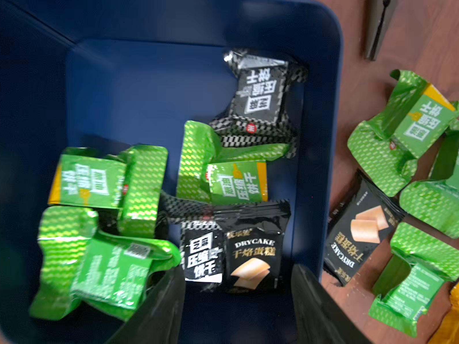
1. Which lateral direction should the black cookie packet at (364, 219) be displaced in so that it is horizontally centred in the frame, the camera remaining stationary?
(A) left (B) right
A
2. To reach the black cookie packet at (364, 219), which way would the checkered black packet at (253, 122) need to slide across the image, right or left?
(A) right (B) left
A
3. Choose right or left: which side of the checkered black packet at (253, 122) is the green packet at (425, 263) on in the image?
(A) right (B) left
A
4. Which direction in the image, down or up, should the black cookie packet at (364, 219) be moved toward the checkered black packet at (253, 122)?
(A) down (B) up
B
